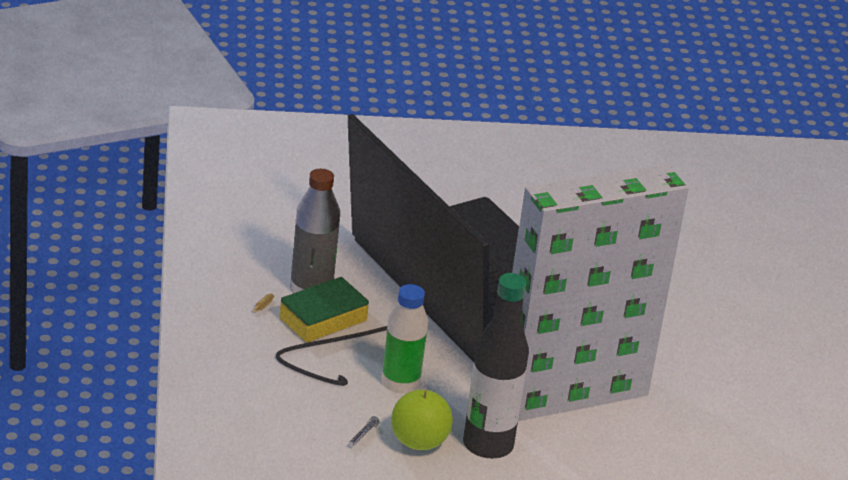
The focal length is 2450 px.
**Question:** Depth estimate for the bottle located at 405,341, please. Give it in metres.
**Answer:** The photo places the bottle located at 405,341 at a depth of 2.85 m.

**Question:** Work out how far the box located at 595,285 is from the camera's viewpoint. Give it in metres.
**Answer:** From the viewpoint of this photo, the box located at 595,285 is 2.80 m away.

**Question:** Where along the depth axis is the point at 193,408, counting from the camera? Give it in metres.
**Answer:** In this image, the depth of the point at 193,408 is roughly 2.83 m.

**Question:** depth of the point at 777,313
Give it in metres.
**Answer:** Seen from the camera, the point at 777,313 lies at a depth of 3.11 m.

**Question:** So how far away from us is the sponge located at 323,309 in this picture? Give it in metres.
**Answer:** The depth of the sponge located at 323,309 is 2.96 m.

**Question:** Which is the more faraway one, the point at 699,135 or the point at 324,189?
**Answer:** Looking at the point at 699,135 and the point at 324,189, the one further back is the point at 699,135.

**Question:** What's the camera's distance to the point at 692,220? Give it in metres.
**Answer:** Seen from the camera, the point at 692,220 lies at a depth of 3.26 m.

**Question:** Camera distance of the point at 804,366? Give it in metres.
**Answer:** Looking through the camera, the point at 804,366 is about 3.02 m away.

